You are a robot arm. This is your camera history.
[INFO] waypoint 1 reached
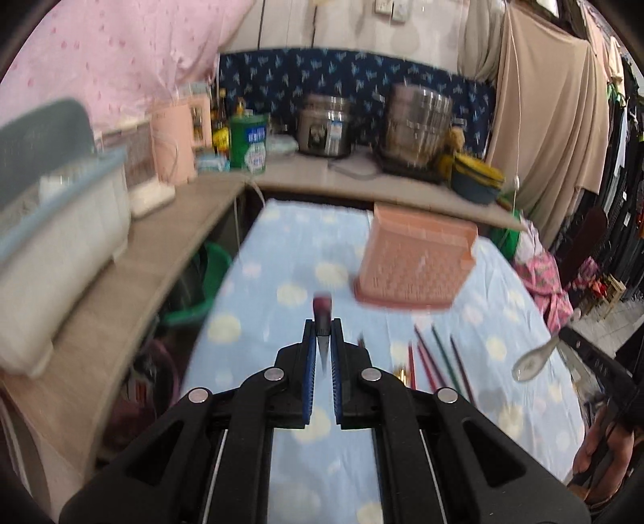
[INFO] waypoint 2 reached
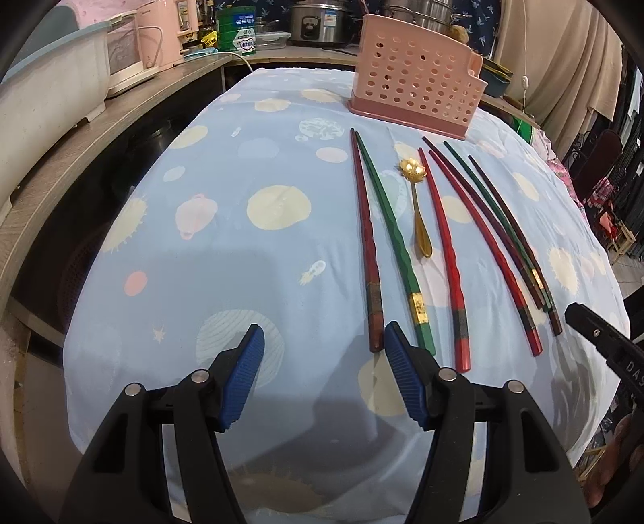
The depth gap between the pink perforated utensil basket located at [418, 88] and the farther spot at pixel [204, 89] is 25 centimeters.
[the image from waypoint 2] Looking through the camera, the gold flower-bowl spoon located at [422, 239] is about 17 centimeters away.
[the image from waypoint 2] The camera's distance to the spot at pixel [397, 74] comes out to 24 centimeters.
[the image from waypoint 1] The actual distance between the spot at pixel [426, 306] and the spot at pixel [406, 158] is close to 68 centimeters.
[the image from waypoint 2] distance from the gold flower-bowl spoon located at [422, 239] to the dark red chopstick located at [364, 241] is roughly 4 centimeters
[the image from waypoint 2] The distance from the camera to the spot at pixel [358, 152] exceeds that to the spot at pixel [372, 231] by 6 centimeters.
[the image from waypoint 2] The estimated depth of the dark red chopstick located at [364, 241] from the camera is 16 centimeters.
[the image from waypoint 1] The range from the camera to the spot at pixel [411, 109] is 73 centimeters.
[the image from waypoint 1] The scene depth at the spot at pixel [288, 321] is 35 centimeters.
